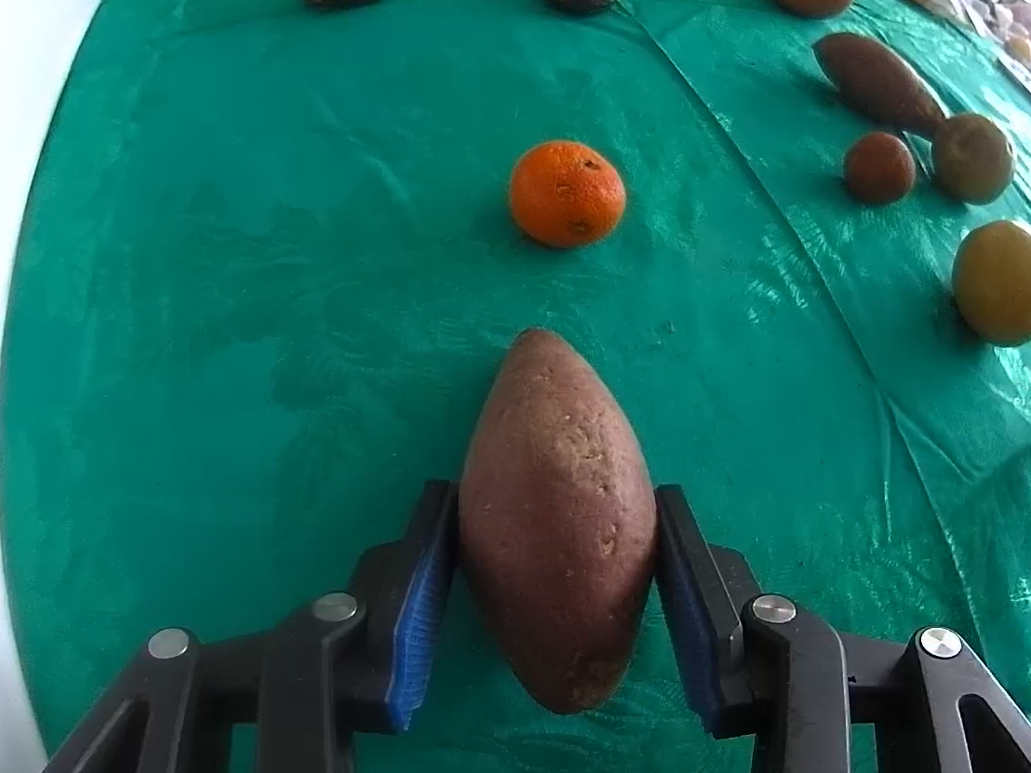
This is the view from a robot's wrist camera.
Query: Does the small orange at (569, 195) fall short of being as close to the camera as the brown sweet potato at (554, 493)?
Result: Yes.
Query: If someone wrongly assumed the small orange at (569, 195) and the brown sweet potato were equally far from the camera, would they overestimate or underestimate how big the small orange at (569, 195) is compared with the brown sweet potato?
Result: Underestimate.
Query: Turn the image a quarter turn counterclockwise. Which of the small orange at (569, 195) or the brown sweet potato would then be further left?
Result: The small orange.
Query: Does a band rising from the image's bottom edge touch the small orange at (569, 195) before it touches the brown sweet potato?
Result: No.
